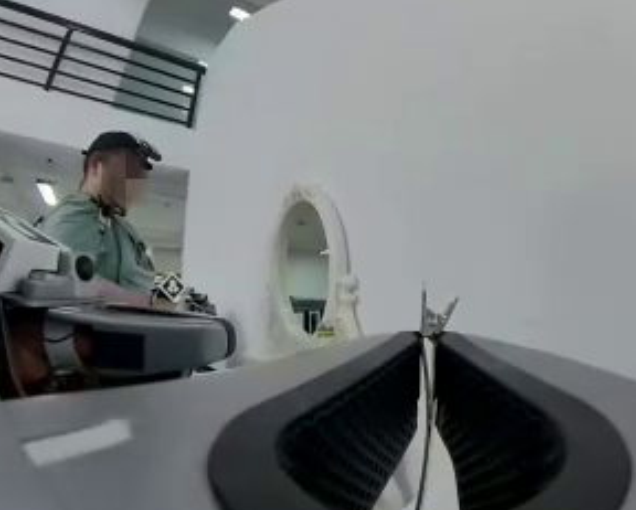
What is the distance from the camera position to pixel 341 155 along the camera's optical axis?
1336 millimetres

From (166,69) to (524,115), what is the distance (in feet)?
14.188

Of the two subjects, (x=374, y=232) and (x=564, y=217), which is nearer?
(x=564, y=217)

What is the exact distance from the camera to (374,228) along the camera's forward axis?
1.163m

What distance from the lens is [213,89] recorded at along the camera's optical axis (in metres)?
3.165

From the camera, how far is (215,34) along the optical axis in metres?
5.517

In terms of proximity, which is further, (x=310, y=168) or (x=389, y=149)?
(x=310, y=168)

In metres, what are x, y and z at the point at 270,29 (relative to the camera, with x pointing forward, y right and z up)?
(2.165, -0.443, 1.587)

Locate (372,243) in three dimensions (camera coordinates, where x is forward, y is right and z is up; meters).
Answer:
(1.173, 0.185, 0.036)

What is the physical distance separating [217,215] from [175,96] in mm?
2200

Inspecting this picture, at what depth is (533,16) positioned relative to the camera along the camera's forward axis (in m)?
0.633

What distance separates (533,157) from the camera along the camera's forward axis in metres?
0.674

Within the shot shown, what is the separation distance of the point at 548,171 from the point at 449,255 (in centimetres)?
36.7

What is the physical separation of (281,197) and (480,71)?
3.852ft

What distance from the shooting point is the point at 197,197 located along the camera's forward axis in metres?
3.085

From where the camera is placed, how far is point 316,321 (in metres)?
1.483

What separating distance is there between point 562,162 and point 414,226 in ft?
1.617

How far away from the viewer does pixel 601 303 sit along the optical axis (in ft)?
1.816

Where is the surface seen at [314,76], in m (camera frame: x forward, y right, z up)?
(1.560, -0.058, 0.884)

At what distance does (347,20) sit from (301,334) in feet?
4.821

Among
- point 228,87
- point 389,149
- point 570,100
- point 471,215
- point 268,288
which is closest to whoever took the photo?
point 570,100

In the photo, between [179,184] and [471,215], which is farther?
[179,184]

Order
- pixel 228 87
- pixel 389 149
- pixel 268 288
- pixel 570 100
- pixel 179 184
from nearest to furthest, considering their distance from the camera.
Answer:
pixel 570 100 → pixel 389 149 → pixel 268 288 → pixel 228 87 → pixel 179 184
